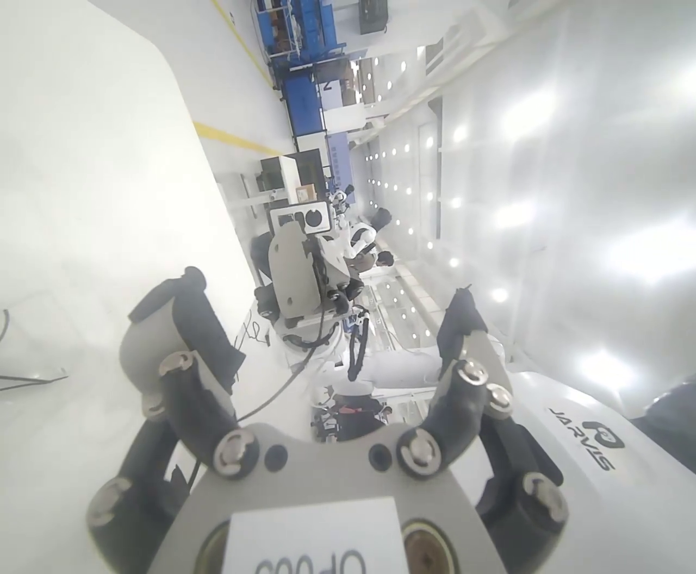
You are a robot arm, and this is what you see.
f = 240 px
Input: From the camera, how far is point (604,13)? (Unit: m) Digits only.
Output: 2.300
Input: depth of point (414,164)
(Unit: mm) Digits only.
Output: 6241
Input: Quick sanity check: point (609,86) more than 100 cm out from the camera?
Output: Yep.
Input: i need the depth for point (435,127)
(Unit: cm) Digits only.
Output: 534.5
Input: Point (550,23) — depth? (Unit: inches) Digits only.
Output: 111.6
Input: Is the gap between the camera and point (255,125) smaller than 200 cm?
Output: Nope.
